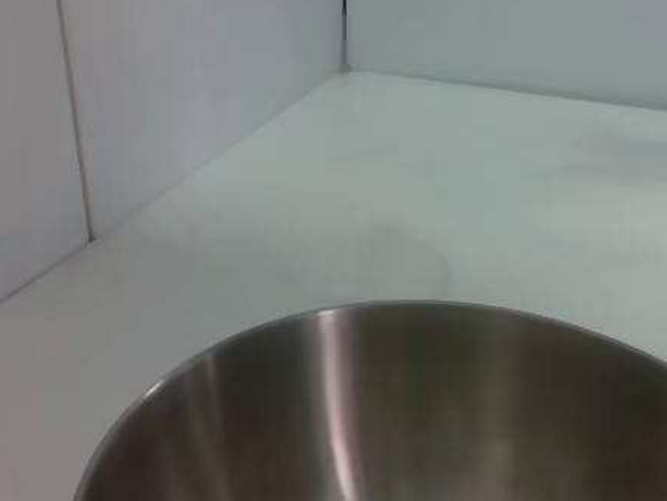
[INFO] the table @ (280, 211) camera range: 64.3 centimetres
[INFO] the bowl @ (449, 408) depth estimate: 39.0 centimetres
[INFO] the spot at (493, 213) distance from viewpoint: 64.0 centimetres
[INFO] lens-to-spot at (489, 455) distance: 38.8 centimetres
